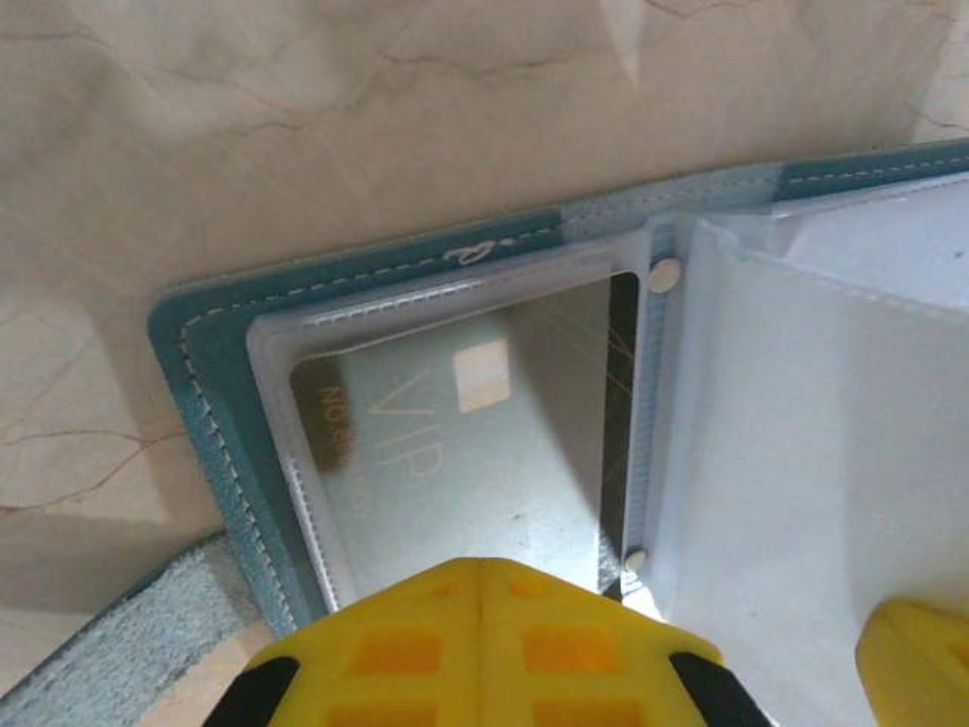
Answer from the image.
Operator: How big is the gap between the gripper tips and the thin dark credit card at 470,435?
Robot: around 2.4cm
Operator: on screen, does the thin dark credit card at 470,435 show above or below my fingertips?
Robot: above
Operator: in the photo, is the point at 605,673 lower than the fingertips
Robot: yes
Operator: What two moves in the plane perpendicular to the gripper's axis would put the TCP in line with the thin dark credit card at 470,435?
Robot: left by 0.2cm / up by 2.1cm
